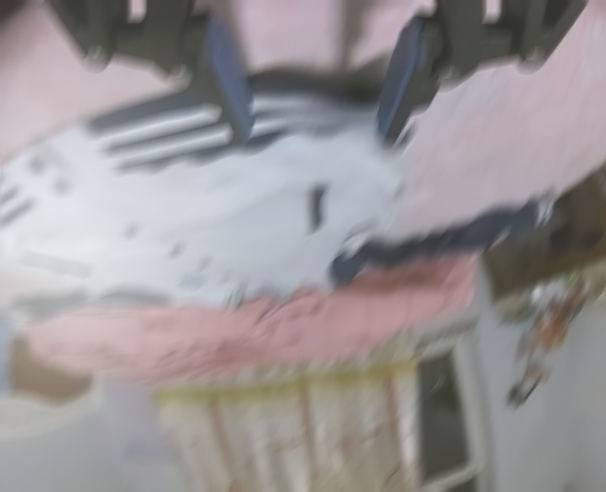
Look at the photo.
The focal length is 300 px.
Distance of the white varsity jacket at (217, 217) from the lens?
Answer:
30.4 centimeters
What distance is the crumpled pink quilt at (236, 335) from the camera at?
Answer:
92.6 centimeters
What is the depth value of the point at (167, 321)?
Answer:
81.9 centimeters
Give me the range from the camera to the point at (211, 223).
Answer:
31.8 centimeters
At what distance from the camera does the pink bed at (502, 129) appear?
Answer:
23.9 centimeters
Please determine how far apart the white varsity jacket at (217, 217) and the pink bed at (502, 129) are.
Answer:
30.8 centimeters
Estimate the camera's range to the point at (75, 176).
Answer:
19.2 centimeters
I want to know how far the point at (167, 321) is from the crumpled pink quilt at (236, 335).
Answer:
22.6 centimeters
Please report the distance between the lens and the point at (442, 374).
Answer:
157.5 centimeters
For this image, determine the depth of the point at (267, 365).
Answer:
136.2 centimeters
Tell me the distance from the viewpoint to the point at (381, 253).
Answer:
57.1 centimeters
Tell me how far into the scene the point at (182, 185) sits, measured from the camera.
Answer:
24.2 centimeters
